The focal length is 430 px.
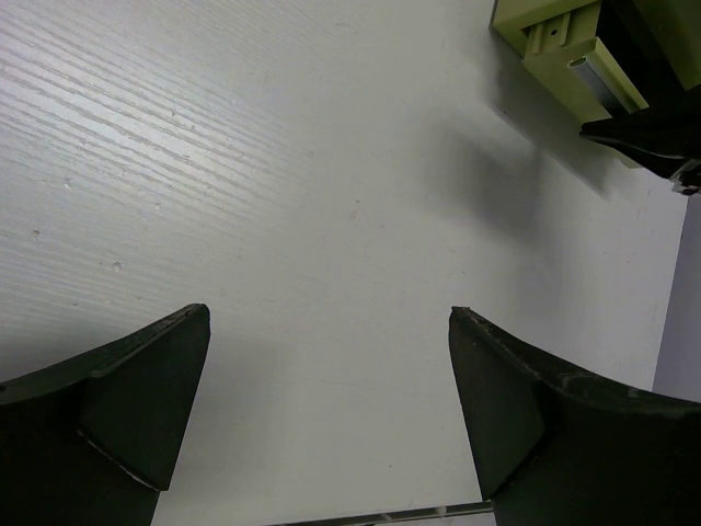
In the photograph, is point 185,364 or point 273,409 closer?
point 185,364

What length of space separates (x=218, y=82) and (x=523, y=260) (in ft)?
1.02

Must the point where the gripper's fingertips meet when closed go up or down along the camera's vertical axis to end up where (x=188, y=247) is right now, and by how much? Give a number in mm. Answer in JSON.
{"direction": "up", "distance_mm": 27}

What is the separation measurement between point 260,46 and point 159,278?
0.444 feet

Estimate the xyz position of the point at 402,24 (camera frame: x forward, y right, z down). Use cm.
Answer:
(29.1, 4.1, -16.5)

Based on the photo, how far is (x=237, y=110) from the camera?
22.8 centimetres

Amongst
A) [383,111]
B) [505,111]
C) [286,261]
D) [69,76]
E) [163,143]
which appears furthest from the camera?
[505,111]

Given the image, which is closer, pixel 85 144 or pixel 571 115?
pixel 85 144

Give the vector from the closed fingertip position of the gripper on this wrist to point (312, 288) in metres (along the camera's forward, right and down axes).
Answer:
(0.118, -0.013, -0.003)

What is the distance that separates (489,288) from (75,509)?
0.35 m

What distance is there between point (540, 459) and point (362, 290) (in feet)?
0.70

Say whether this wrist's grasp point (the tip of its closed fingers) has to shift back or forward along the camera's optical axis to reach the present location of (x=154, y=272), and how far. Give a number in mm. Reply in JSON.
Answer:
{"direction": "forward", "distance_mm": 62}

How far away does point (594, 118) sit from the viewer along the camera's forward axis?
39.7 centimetres

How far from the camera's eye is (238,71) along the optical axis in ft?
0.74

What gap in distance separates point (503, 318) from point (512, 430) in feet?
1.05

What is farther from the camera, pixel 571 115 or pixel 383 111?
pixel 571 115

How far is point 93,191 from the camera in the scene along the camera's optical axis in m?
0.19

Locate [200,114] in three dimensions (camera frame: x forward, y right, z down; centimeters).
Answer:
(21.7, -7.2, -7.8)

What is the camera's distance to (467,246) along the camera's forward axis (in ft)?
1.16

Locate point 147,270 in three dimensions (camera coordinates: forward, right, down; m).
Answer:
(0.209, -0.095, 0.001)

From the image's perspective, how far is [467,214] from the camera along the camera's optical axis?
349mm

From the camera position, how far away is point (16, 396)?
0.07 metres

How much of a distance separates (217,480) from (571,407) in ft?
0.74

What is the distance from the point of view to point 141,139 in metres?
0.20

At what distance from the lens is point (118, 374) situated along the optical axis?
0.09m

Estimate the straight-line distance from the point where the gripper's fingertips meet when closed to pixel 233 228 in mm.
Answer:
106

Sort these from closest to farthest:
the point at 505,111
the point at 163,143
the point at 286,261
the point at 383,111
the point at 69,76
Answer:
1. the point at 69,76
2. the point at 163,143
3. the point at 286,261
4. the point at 383,111
5. the point at 505,111
